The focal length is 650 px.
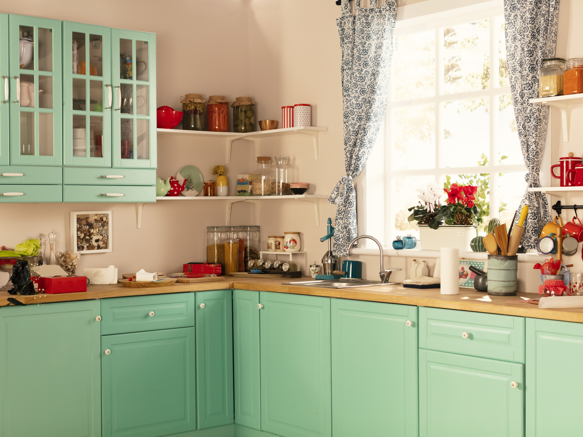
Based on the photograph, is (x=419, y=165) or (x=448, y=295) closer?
(x=448, y=295)

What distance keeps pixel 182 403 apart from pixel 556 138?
247 cm

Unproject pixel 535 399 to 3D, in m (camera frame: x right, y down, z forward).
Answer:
(0.98, 0.73, 2.63)

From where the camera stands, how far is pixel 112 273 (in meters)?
3.87

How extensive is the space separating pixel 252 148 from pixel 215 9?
1.02 metres

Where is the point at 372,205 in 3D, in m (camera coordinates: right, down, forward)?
(0.51, -0.08, 4.07)

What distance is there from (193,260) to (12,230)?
123cm

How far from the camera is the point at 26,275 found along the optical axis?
11.0ft

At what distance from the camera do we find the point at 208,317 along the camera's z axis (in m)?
3.83

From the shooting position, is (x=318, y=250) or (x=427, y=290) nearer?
(x=427, y=290)

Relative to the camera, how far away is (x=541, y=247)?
3.11 meters

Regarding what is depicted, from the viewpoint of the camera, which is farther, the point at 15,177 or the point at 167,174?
the point at 167,174

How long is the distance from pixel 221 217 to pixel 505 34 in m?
2.29

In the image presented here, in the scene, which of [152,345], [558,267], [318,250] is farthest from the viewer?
[318,250]

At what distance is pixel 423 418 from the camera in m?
3.00

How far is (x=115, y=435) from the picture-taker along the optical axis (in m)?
3.50

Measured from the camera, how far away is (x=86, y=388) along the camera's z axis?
11.2 feet

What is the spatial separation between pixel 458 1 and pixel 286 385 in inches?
91.9

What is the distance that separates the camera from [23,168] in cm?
349

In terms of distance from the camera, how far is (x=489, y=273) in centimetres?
315

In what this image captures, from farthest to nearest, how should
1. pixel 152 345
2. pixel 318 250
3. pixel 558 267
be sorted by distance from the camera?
pixel 318 250 > pixel 152 345 > pixel 558 267

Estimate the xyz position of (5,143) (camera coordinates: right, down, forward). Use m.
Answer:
(-1.52, -0.40, 3.42)

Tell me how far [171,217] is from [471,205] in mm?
1992
